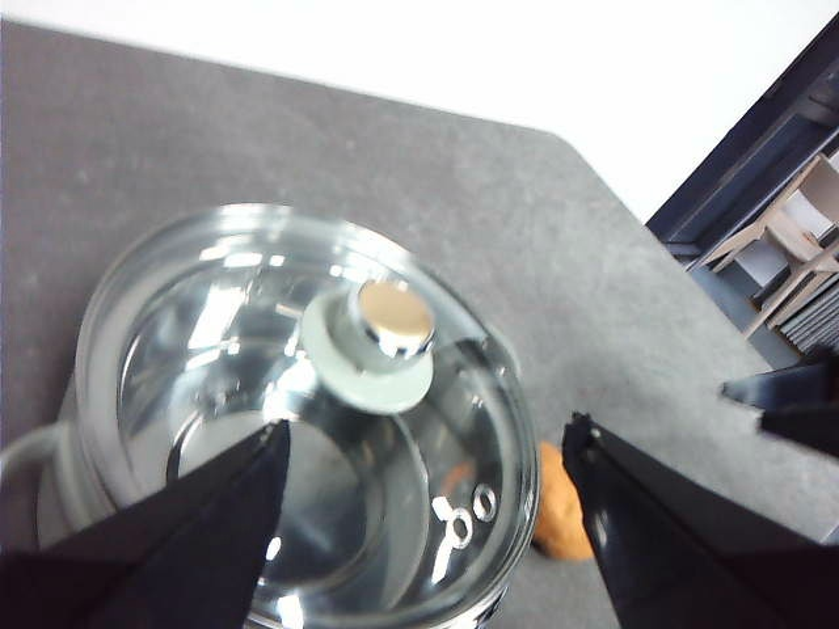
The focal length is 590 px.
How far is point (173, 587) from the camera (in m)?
0.082
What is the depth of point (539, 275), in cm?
74.9
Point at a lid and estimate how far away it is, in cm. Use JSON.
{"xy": [252, 315], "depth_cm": 36.3}
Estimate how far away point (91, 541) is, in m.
0.081
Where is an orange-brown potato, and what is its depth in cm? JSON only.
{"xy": [560, 537], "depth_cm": 45.9}
